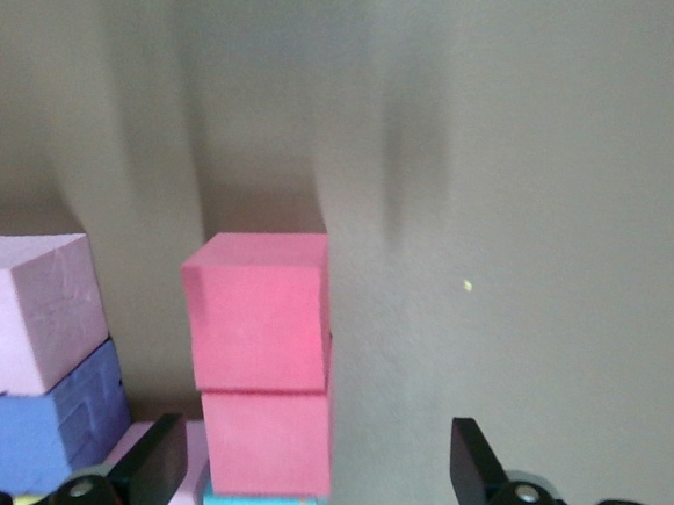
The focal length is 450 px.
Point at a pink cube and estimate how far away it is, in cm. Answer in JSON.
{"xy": [268, 439], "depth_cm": 20.3}
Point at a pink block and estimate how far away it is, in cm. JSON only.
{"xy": [38, 317], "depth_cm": 20.6}
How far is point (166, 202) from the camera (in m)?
0.238
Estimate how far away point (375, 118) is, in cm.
22.3
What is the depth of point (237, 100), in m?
0.221
